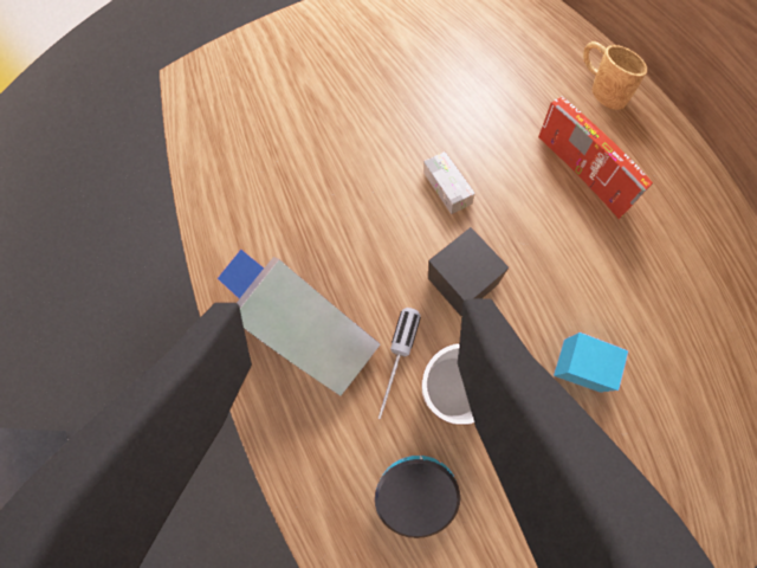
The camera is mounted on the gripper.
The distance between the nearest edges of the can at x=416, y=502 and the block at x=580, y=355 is 151 mm.
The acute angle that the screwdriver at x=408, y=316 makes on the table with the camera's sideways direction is 73 deg.
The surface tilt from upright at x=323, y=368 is 48 deg.
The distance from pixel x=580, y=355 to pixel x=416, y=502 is 217 mm.
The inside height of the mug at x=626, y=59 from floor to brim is 80 mm.
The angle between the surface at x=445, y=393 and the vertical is 90 deg.
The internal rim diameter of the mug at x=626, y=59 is 64 mm.
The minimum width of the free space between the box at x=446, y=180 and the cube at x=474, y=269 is 47 mm.
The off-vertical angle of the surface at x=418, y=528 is 90 deg.
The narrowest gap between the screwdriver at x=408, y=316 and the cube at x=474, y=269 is 34 mm.
